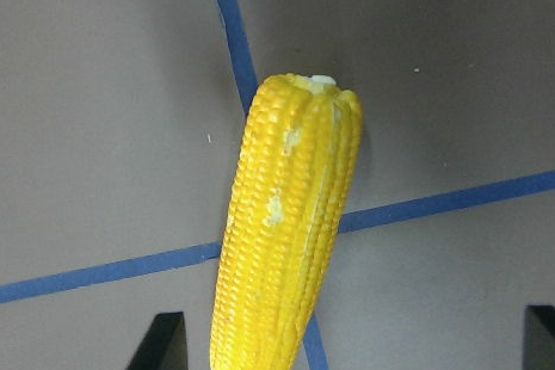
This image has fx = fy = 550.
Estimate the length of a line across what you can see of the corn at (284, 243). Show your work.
Physical size: about 4.9 cm
Opposite edges: (224, 231), (330, 253)
Size in the image = sqrt((330 - 224)^2 + (253 - 231)^2) = 108 px
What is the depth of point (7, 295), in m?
0.292
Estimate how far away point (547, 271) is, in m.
0.288
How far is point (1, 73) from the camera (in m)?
0.268
